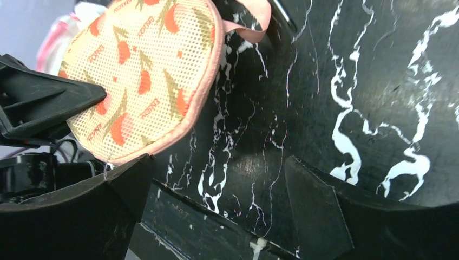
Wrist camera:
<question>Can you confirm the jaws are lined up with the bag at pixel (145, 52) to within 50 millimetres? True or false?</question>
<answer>False</answer>
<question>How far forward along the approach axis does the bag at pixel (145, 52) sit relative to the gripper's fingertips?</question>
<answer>Around 100 millimetres</answer>
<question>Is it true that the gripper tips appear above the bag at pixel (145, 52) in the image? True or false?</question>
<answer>False</answer>
